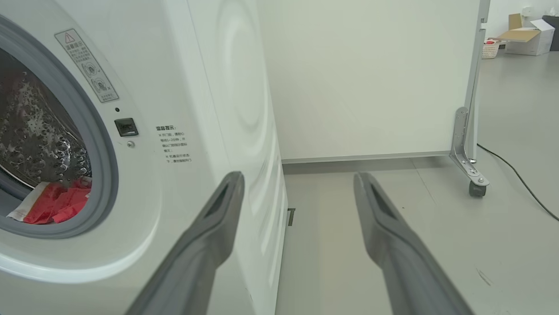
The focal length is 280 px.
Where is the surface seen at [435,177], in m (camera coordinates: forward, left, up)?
(1.002, -0.559, -0.070)

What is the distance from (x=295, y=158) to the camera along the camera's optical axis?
108.8cm

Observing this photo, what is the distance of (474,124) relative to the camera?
3.102ft

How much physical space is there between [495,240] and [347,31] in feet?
2.35

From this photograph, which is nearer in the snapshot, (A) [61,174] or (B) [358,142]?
(A) [61,174]

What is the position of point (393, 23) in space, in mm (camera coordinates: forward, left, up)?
(848, -335, 394)

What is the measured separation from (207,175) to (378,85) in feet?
2.51

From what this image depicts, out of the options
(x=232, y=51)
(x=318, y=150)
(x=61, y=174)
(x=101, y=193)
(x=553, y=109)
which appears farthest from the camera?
(x=553, y=109)

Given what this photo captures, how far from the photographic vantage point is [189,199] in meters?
0.35

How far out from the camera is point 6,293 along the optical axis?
49.5 centimetres

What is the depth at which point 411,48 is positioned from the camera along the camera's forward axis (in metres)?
0.87

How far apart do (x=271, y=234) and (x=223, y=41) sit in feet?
1.30

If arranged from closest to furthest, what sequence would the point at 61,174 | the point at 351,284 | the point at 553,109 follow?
the point at 61,174 → the point at 351,284 → the point at 553,109

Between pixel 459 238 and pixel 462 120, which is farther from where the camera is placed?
pixel 462 120

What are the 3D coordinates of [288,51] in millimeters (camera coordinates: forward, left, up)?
(922, -26, 336)

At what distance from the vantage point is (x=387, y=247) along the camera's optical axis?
3.09 inches

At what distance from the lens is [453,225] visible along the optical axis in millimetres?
772

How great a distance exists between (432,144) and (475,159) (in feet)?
0.55

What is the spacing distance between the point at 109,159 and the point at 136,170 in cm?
3.6

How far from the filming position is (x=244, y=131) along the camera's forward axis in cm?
48.5

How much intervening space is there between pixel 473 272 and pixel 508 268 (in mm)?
81

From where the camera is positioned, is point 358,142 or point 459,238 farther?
point 358,142

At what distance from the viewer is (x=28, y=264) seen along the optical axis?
465 millimetres
